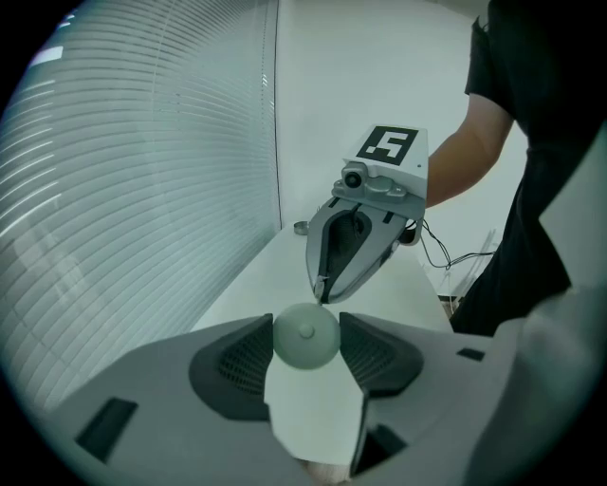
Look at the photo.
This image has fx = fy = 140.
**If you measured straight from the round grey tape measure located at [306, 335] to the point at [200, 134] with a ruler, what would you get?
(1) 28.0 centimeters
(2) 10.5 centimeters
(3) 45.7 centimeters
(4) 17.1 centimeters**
(3)

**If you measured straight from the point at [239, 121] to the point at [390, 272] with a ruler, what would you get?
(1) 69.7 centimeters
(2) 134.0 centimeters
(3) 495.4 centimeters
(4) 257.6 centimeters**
(1)

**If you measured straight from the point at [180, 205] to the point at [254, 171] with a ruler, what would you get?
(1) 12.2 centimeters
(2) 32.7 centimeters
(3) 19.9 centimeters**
(2)

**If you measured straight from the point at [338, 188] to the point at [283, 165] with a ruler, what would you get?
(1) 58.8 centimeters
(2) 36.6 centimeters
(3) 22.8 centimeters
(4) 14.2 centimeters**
(1)

